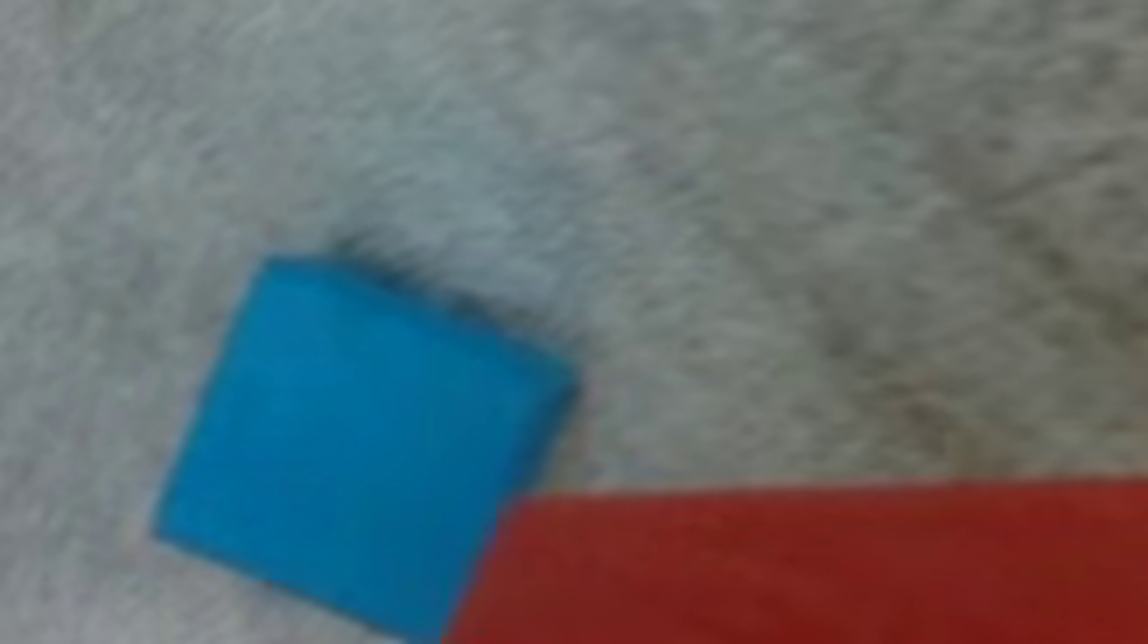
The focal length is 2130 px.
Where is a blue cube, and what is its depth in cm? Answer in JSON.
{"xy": [365, 432], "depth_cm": 28.2}
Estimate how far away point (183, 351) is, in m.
0.310
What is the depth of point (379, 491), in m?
0.283
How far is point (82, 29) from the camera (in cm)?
31.2
